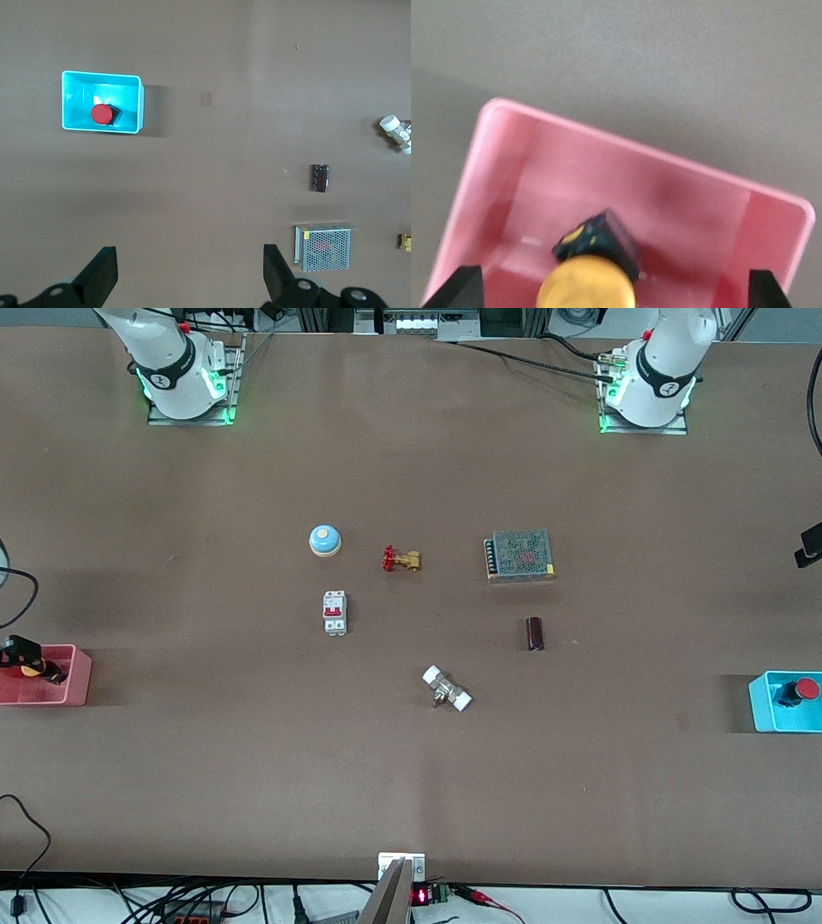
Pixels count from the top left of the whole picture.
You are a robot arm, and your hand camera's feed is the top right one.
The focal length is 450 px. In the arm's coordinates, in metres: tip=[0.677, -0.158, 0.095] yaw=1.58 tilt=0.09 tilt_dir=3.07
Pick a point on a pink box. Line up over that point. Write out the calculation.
Pink box: pixel (775, 214)
Going straight down, the gripper lands at: (625, 237)
Gap right in the image ≈ 0.071 m
Gap up in the image ≈ 0.010 m
Image right, in the arm's axes = (cos(yaw), sin(yaw)) = (cos(1.58), sin(1.58)) = (-0.009, 1.000)
Image up, in the arm's axes = (-sin(yaw), cos(yaw)) = (-1.000, -0.009)
Move = gap right × image right + gap up × image up = 0.071 × (-0.009, 1.000) + 0.010 × (-1.000, -0.009) = (-0.011, 0.071) m
Target = tip + move = (0.677, -0.158) + (-0.011, 0.071) = (0.666, -0.087) m
Distance to move = √((-0.011)² + 0.071²) = 0.072 m
Lined up before the move (within 0.02 m)? 0.072 ≥ 0.02, so no
